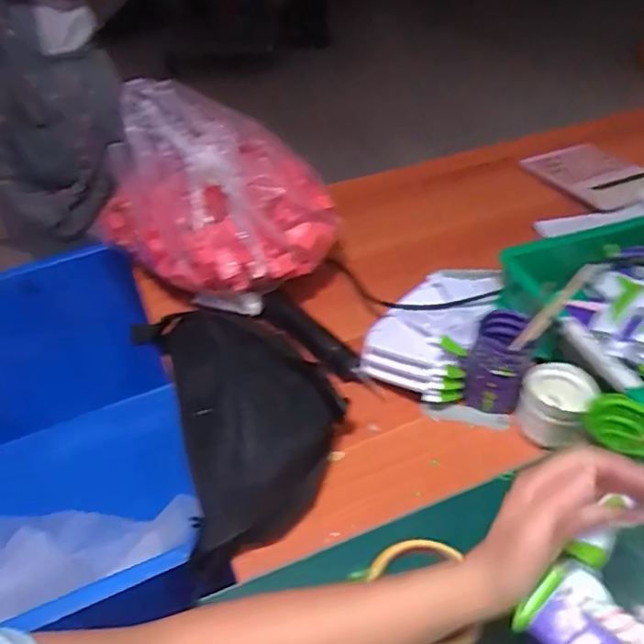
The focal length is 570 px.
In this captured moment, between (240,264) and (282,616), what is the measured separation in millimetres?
392

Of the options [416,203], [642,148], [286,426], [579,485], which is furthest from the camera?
[642,148]

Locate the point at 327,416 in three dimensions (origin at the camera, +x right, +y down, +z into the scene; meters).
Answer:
(0.006, 0.091, 0.540)

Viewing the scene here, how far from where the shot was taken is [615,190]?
902 millimetres

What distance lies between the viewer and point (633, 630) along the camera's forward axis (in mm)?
320

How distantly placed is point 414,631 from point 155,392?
2.791ft

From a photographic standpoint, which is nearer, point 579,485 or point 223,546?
point 579,485

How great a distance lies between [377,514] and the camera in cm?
52.8

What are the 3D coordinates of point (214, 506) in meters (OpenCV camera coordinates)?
(-0.093, 0.160, 0.492)

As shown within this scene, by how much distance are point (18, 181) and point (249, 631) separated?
1.22m

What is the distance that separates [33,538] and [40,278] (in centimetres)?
41.6

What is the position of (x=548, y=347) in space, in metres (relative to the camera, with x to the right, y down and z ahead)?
(0.238, 0.027, 0.598)

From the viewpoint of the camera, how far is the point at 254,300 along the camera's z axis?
0.70m

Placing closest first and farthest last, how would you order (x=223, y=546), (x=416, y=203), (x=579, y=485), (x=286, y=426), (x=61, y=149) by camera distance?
(x=579, y=485) → (x=223, y=546) → (x=286, y=426) → (x=416, y=203) → (x=61, y=149)

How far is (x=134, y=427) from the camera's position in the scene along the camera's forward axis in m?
1.08

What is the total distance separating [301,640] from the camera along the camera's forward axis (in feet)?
1.15

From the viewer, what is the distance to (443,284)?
71.0cm

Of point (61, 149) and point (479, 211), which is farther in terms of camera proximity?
point (61, 149)

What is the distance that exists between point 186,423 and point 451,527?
26.1 cm

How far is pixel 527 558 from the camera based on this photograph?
0.33m

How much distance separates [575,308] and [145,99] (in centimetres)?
53.0

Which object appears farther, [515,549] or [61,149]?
[61,149]

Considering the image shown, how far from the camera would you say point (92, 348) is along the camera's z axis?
1047 millimetres
